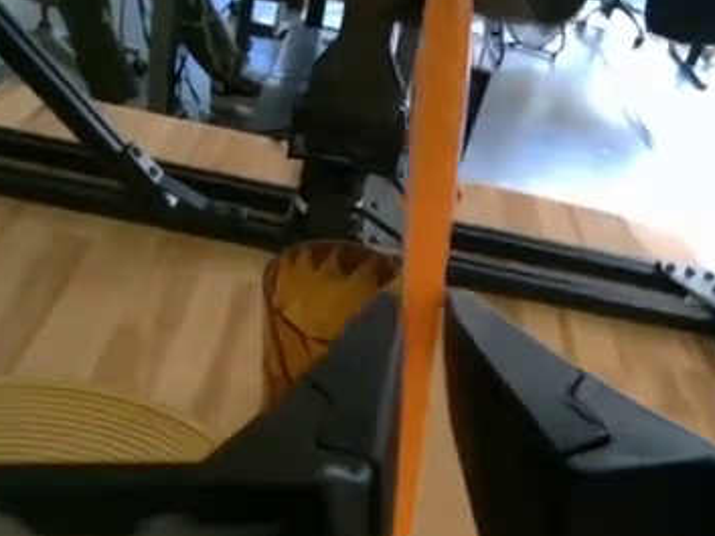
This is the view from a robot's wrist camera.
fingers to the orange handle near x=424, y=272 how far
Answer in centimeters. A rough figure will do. The gap is 1 cm.
